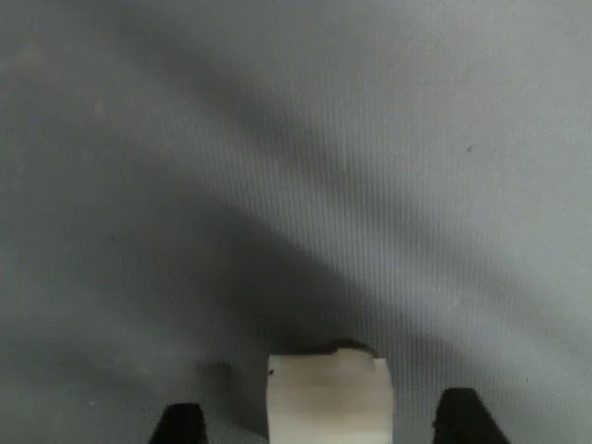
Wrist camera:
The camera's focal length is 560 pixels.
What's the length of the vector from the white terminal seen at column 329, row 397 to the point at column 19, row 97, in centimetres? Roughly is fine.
8 centimetres
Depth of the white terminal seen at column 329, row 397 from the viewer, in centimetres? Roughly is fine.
11 centimetres
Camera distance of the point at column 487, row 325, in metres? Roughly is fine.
0.12 metres
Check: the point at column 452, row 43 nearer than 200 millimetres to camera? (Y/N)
Y
